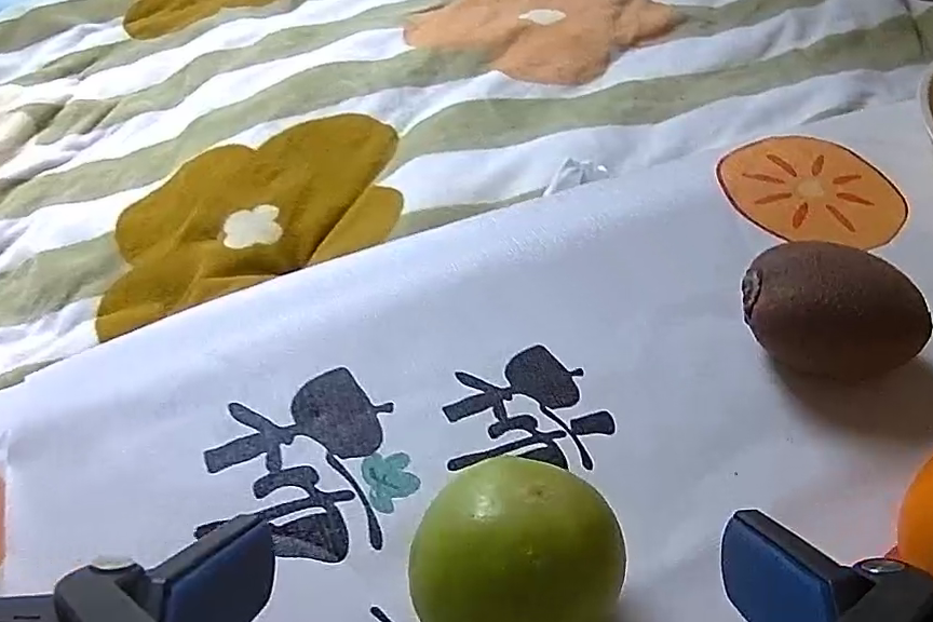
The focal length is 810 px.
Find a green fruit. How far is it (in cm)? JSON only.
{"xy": [516, 564], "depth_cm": 17.3}
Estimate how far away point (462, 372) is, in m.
0.265
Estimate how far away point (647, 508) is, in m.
0.227
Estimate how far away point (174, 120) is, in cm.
74.0
